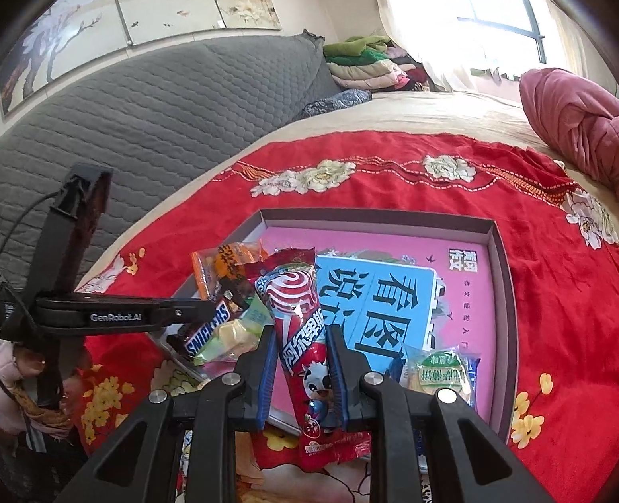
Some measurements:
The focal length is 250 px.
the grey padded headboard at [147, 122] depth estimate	57 cm
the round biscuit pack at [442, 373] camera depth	9 cm
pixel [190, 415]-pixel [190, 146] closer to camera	Pixel [190, 415]
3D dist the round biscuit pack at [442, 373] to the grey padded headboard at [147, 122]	88 cm
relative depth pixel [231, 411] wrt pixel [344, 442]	-2 cm
